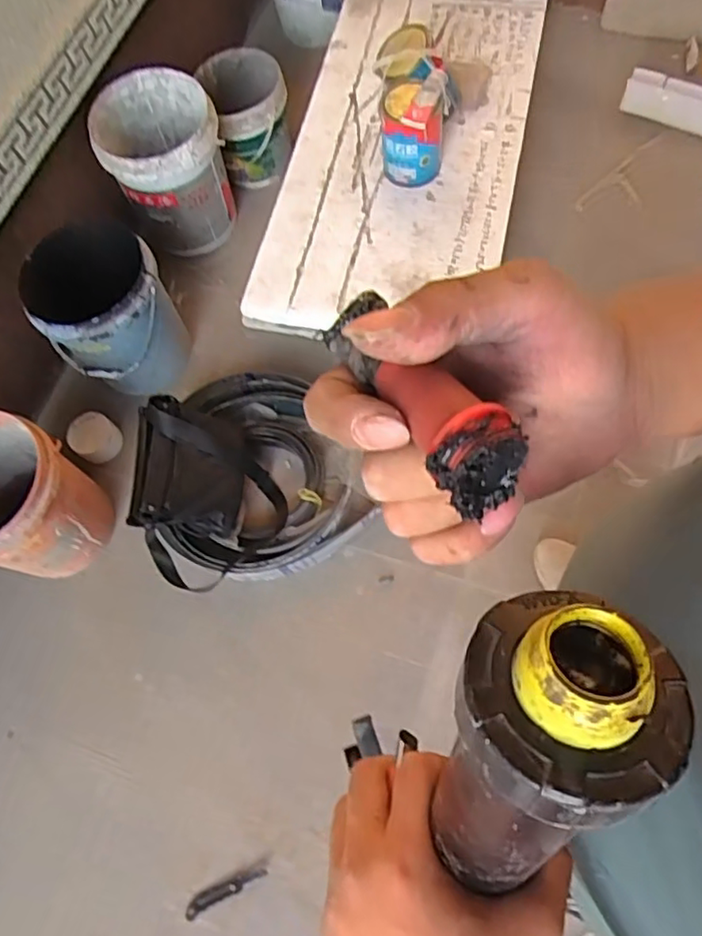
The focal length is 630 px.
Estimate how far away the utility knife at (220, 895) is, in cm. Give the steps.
Edges: (185, 913), (264, 865)
Physical size parallel to the image plane ≈ 18.6 cm
Size in pixels = √((264 − 185)² + (913 − 865)²) = 92 px
Distance = focal length × physical size ÷ size in pixels = 630 × 18.6 ÷ 92 = 127.4 cm
